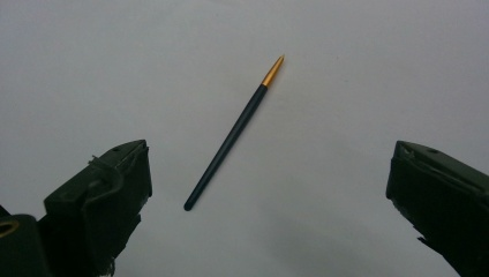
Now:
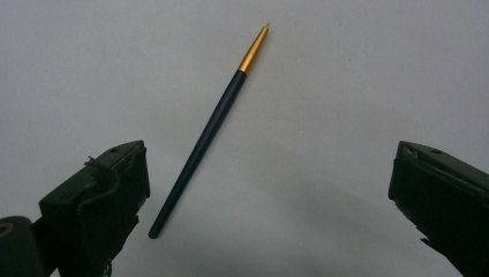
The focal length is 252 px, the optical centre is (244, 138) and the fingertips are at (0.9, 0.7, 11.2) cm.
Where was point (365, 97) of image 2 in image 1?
[361, 106]
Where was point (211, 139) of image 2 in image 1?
[237, 136]
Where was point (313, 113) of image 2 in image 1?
[320, 117]
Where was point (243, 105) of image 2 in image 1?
[265, 110]
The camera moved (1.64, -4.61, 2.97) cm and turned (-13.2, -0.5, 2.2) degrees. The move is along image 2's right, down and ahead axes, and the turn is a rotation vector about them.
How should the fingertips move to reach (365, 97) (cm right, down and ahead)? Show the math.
Same point in image 1: (361, 106)
Lens distortion: small
Without the rotation = (361, 106) rotated by (13.2, 0.5, -2.2) degrees = (368, 39)
Disparity in y = 39 − 97 = -58 px
Pixels from centre = 39 − 138 = -99 px
Depth = (focal length × move down − pixels from centre × move ahead) ÷ disparity = (252 × (-4.61) − (-99) × 2.97) ÷ (-58) = (-1161.72 − (-294.03)) ÷ (-58) = -867.69 ÷ (-58) = 15.0 cm
Right of the camera = (x − centre x) × depth ÷ focal length = (365 − 244) × 15.0 ÷ 252 = 7.2 cm
Down from the camera = (y − centre y) × depth ÷ focal length = (97 − 138) × 15.0 ÷ 252 = -2.4 cm
From the fingertips = (right, down, depth) − fingertips = (7.2, -2.4, 15.0) − (0.9, 0.7, 11.2) = (6.3, -3.1, 3.8) cm
Between the fingers? no
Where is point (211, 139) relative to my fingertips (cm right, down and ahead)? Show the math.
Same point in image 1: (237, 136)
Lens distortion: small
Without the rotation = (237, 136) rotated by (13.2, 0.5, -2.2) degrees = (238, 77)
Disparity in y = 77 − 139 = -62 px
Pixels from centre = 77 − 138 = -61 px
Depth = (focal length × move down − pixels from centre × move ahead) ÷ disparity = (252 × (-4.61) − (-61) × 2.97) ÷ (-62) = (-1161.72 − (-181.17)) ÷ (-62) = -980.55 ÷ (-62) = 15.8 cm
Right of the camera = (x − centre x) × depth ÷ focal length = (211 − 244) × 15.8 ÷ 252 = -2.1 cm
Down from the camera = (y − centre y) × depth ÷ focal length = (139 − 138) × 15.8 ÷ 252 = 0.1 cm
From the fingertips = (right, down, depth) − fingertips = (-2.1, 0.1, 15.8) − (0.9, 0.7, 11.2) = (-3.0, -0.6, 4.6) cm
Between the fingers? no
